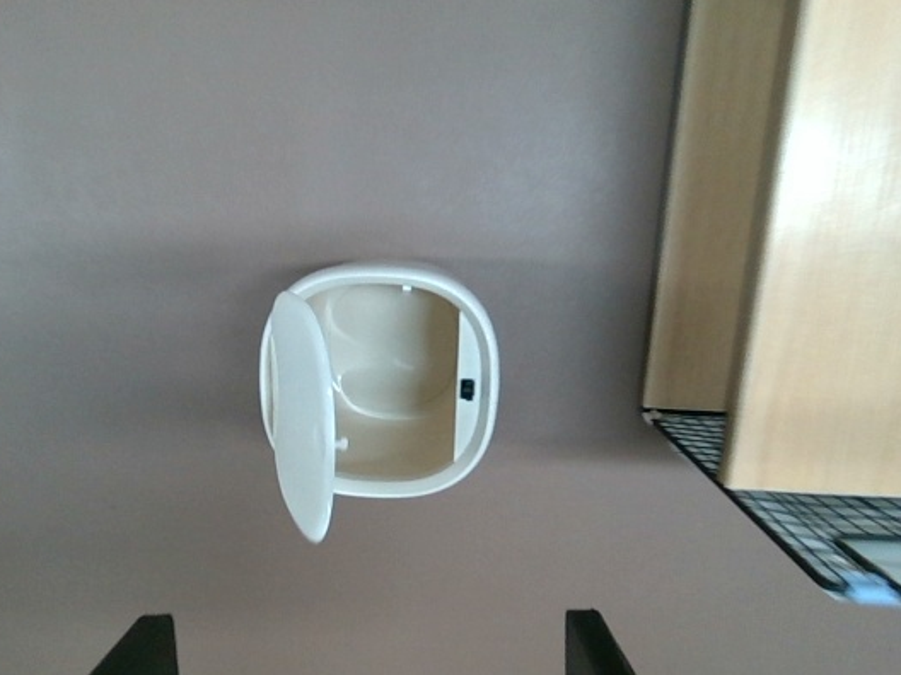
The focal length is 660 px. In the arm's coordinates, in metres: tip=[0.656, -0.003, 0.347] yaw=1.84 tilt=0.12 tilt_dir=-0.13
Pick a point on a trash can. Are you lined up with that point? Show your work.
Trash can: pixel (406, 380)
Spot straight below the gripper: (427, 342)
Offset right in the picture: about -0.016 m
Offset up in the picture: about -0.029 m
Picture right, in the arm's axes = (cos(yaw), sin(yaw)) = (cos(1.84), sin(1.84)) = (-0.266, 0.964)
Picture up, in the arm's axes = (-sin(yaw), cos(yaw)) = (-0.964, -0.266)
Move = offset right * picture right + offset up * picture up = -0.016 * (-0.266, 0.964) + (-0.029) * (-0.964, -0.266) = (0.032, -0.008) m
New position = tip + move = (0.656, -0.003) + (0.032, -0.008) = (0.688, -0.011) m
Length of the move = sqrt(0.032^2 + (-0.008)^2) = 0.033 m
Lined up (within 0.02 m)? 0.033 >= 0.02, so no
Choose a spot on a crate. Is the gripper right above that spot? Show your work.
Crate: pixel (837, 225)
Spot straight below the gripper: (427, 342)
Offset right in the picture: about 0.202 m
Offset up in the picture: about 0.082 m
Picture right, in the arm's axes = (cos(yaw), sin(yaw)) = (cos(1.84), sin(1.84)) = (-0.266, 0.964)
Picture up, in the arm's axes = (-sin(yaw), cos(yaw)) = (-0.964, -0.266)
Move = offset right * picture right + offset up * picture up = 0.202 * (-0.266, 0.964) + 0.082 * (-0.964, -0.266) = (-0.133, 0.173) m
New position = tip + move = (0.656, -0.003) + (-0.133, 0.173) = (0.523, 0.170) m
Length of the move = sqrt((-0.133)^2 + 0.173^2) = 0.218 m
Lined up (within 0.02 m)? 0.218 >= 0.02, so no
